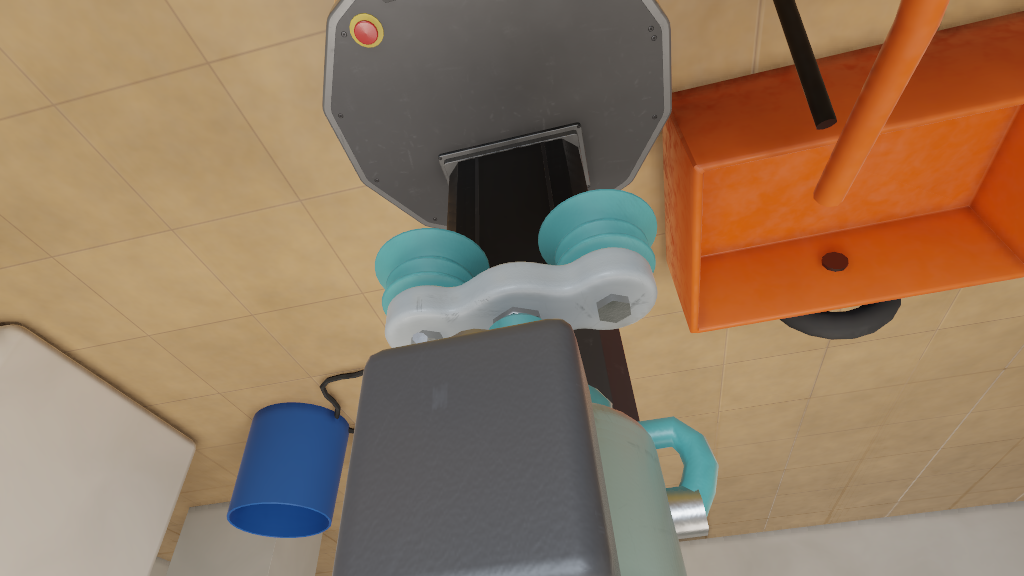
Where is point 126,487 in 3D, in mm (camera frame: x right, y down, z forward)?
(-1279, 662, 1805)

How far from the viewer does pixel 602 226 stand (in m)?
0.137

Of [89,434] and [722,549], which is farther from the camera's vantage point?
[722,549]

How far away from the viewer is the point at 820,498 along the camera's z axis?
116.65 inches

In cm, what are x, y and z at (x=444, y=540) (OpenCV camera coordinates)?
(-0.7, 2.8, 6.0)

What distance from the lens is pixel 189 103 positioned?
111.5 centimetres

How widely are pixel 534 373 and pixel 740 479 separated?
3029mm

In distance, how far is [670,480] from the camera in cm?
268.3

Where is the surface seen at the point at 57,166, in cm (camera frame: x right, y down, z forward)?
(-101.1, -27.0, 121.1)

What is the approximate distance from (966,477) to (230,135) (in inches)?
143.80

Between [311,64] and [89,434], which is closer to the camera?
[311,64]

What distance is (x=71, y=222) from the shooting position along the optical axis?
4.358 feet

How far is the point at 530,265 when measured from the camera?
0.438 feet

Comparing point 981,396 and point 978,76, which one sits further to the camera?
point 981,396

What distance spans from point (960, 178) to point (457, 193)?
1.267 metres

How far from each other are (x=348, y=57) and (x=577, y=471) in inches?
34.00

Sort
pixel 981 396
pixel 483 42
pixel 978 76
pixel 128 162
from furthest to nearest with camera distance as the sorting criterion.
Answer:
pixel 981 396 → pixel 128 162 → pixel 978 76 → pixel 483 42

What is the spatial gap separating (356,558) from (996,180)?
171.2 centimetres

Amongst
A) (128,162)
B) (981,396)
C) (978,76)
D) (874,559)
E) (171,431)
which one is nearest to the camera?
(978,76)

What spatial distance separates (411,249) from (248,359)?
1849 mm

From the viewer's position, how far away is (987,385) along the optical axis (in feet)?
6.986

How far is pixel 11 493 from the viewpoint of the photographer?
146.5cm

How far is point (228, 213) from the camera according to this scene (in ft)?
4.364
